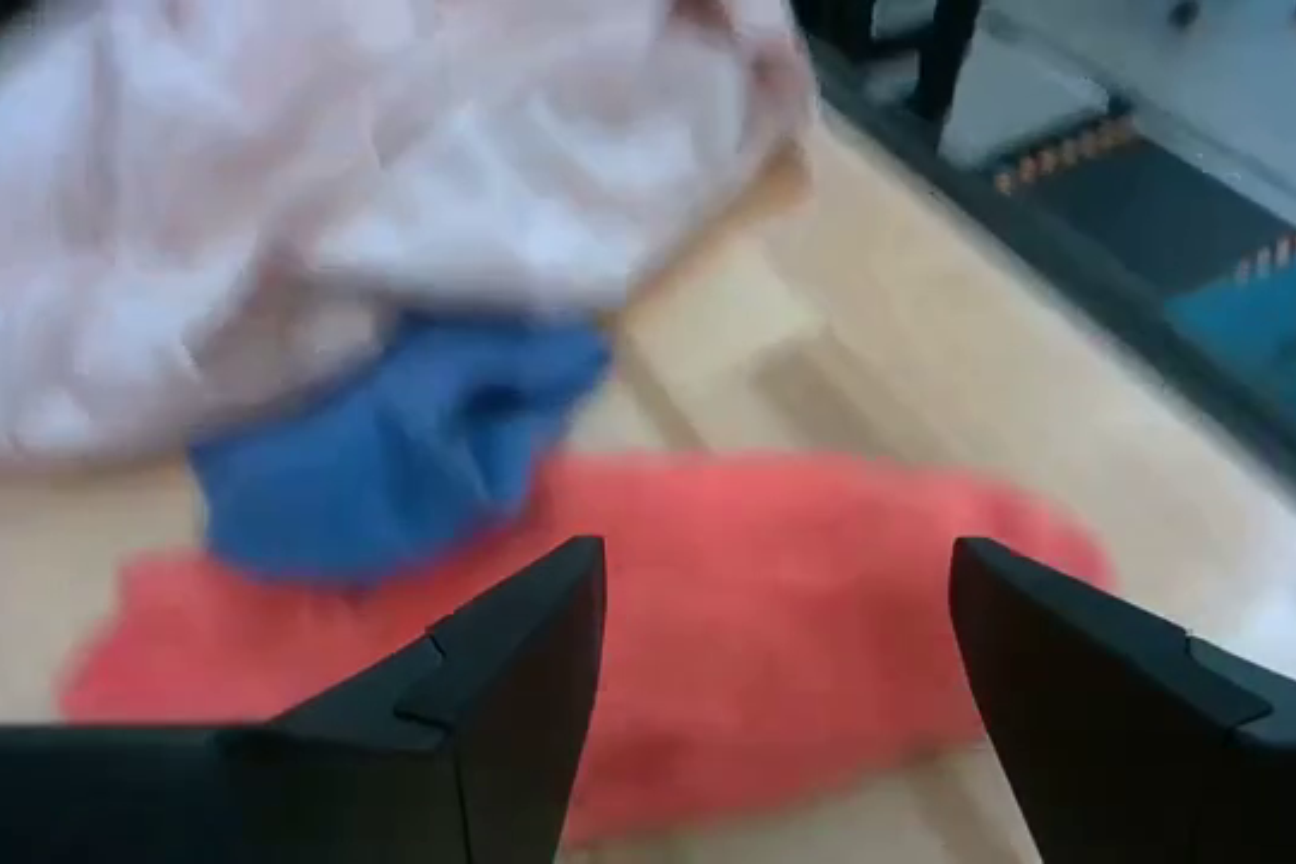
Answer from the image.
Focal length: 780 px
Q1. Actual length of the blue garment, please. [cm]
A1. 8.5 cm

